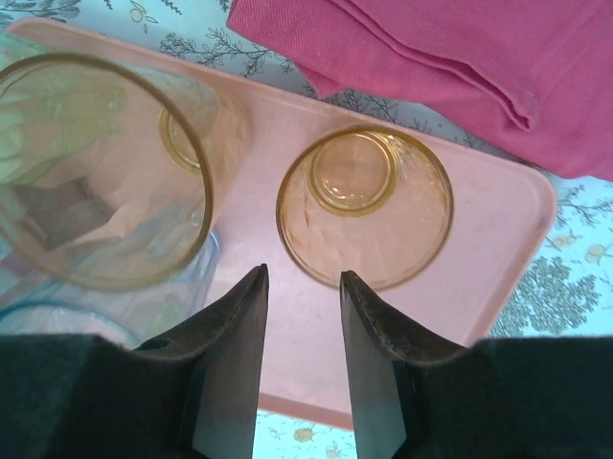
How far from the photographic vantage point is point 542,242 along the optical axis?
280 millimetres

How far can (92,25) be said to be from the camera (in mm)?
234

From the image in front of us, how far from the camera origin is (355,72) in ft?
0.669

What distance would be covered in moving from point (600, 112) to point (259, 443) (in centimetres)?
39.5

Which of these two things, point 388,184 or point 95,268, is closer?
point 95,268

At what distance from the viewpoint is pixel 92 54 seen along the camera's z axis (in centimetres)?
23.8

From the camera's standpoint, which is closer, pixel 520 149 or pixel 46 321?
pixel 46 321

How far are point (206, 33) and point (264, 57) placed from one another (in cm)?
3.9

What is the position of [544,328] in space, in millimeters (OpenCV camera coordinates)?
(196, 84, 310)

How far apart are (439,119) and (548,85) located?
0.064m

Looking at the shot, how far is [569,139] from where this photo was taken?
0.230 metres

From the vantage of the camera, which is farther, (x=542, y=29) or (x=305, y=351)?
(x=305, y=351)

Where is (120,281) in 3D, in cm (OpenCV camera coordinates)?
(-7.2, 2.1, 14.4)

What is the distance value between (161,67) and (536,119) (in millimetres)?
233

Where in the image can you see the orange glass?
(365, 206)

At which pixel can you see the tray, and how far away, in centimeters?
(484, 253), 28.2 centimeters

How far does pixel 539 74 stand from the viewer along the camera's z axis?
0.219 meters

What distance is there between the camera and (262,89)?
241mm

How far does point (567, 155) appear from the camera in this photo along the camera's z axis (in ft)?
0.764
